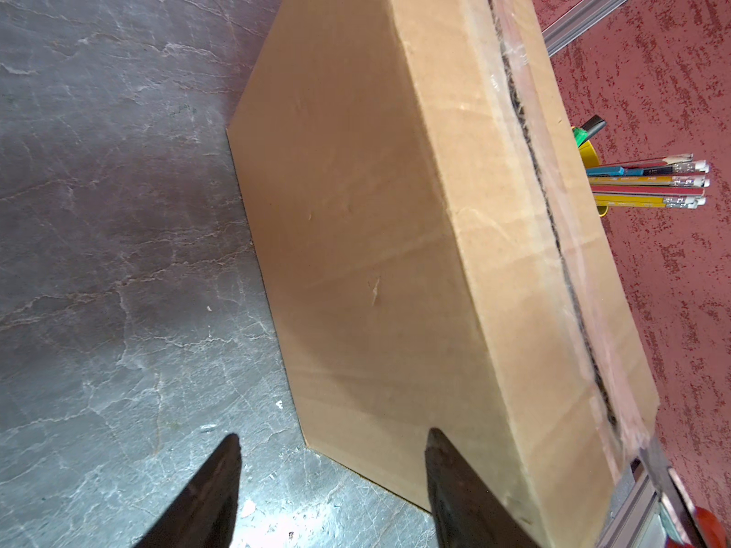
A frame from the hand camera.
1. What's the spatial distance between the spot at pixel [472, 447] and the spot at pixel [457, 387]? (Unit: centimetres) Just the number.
1.7
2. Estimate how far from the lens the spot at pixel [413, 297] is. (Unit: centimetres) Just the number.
10.3
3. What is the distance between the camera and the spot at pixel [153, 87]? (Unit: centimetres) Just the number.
20.1
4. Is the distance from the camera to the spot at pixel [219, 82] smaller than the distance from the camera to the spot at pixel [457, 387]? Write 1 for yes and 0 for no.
0
